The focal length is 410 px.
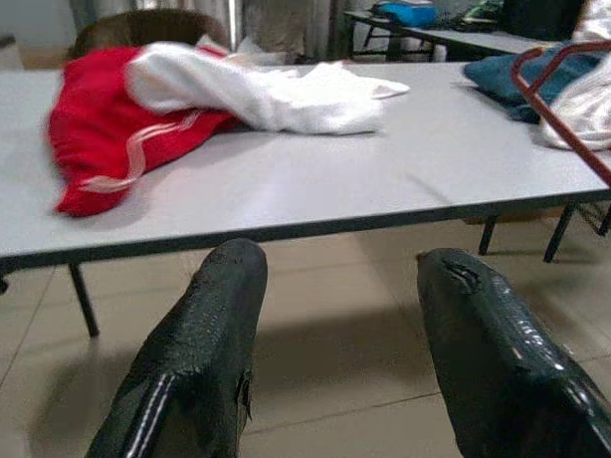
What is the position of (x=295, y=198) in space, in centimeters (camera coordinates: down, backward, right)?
(-2.7, -36.5, -0.9)

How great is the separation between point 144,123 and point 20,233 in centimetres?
16.1

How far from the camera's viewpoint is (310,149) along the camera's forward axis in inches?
18.15

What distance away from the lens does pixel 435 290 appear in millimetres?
88

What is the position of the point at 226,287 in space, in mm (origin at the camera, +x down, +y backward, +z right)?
(11, -73, -14)

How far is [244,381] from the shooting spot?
2.92 inches

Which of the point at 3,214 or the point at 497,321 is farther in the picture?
the point at 3,214

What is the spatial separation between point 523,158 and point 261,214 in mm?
320

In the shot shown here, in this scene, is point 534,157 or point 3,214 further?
point 534,157

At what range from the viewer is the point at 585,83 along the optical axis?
530 mm

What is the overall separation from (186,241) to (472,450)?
278mm

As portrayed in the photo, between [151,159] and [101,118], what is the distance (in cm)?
6.9

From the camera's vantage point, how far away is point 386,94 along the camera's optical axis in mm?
683

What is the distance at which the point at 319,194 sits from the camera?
371 mm

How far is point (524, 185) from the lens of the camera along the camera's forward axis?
0.402m

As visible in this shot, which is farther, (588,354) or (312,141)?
(588,354)

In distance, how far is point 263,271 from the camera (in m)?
0.096

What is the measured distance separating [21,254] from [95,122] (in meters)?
0.161

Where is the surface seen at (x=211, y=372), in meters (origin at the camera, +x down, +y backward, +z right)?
(0.021, -0.059, -0.014)

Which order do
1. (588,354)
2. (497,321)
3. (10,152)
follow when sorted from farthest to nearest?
(588,354) > (10,152) > (497,321)

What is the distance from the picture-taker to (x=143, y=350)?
6.2 cm

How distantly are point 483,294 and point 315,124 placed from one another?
17.58 inches

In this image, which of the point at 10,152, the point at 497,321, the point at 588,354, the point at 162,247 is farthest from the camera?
the point at 588,354
